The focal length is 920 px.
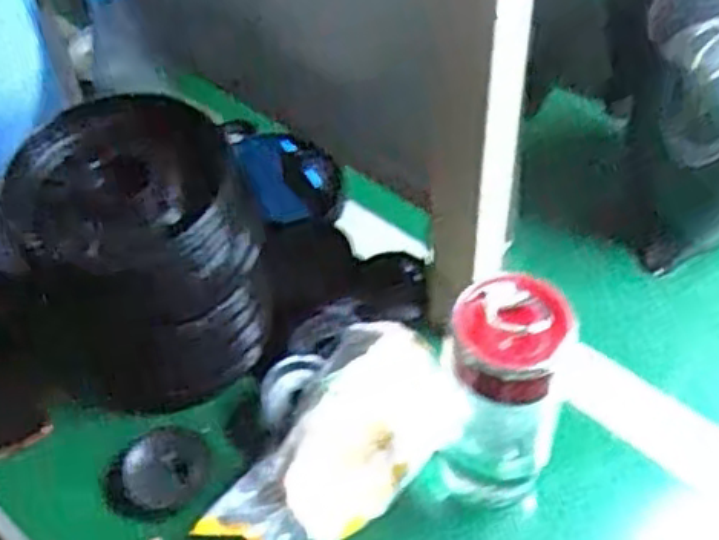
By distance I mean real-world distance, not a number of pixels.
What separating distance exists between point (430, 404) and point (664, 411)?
0.642ft

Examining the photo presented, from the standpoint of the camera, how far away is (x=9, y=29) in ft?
1.924

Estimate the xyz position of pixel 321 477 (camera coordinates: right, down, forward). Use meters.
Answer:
(-0.024, 0.130, 0.574)

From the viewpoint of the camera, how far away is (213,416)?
63.8cm

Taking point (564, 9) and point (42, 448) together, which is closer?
point (42, 448)

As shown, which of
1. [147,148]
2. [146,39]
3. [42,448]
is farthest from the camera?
[146,39]

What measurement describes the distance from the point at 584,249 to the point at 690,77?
0.163 metres

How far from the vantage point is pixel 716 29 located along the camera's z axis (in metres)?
0.665

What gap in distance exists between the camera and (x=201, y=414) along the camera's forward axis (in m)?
0.640

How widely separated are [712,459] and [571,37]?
1.207ft

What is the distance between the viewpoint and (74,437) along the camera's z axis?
0.641m

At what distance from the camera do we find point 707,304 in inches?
29.51

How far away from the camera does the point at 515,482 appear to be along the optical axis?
58.7cm

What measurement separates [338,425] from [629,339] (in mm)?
308

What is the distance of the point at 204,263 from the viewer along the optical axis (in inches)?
21.51

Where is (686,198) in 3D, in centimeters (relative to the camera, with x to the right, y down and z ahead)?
(25.2, -5.5, 71.9)

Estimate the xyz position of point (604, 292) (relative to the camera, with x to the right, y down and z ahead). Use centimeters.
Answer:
(20.1, 1.8, 75.8)

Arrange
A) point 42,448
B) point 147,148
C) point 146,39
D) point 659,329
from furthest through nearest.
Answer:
point 146,39, point 659,329, point 42,448, point 147,148

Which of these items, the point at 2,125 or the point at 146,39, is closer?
the point at 2,125

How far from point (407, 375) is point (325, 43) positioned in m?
0.560

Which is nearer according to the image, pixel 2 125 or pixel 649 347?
pixel 2 125

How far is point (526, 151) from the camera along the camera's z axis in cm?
85.3

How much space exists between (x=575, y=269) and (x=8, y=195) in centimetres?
44.7
